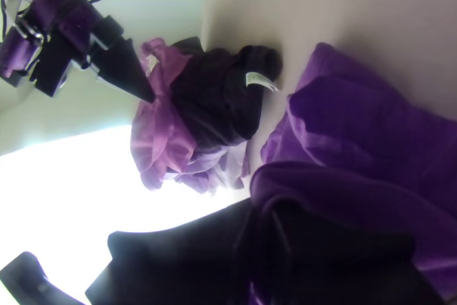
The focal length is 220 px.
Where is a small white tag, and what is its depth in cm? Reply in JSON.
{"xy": [255, 78], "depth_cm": 25.7}
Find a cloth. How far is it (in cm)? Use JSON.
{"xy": [348, 116], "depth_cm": 13.5}
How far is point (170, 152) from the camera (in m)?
0.28
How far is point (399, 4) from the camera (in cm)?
11.1
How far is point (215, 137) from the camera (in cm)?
29.0
